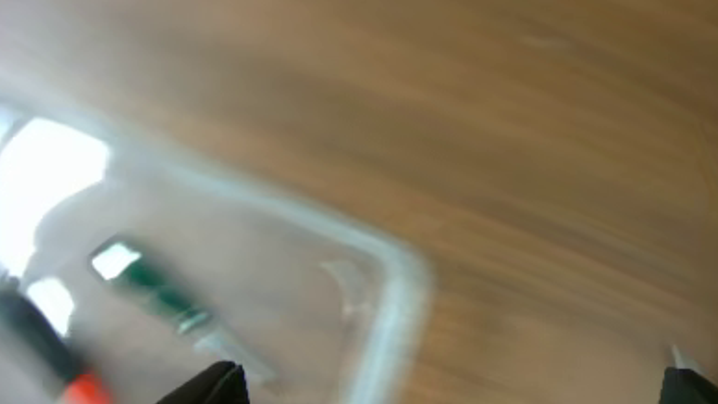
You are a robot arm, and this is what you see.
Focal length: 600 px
- Suppose the picture is shown in a mirror. Does the container located at (10,182) then appear on the right?
- Yes
- If the camera were rotated 180 degrees about its viewing axis, would the screwdriver located at (130,269) appear to the left of the gripper?
- No
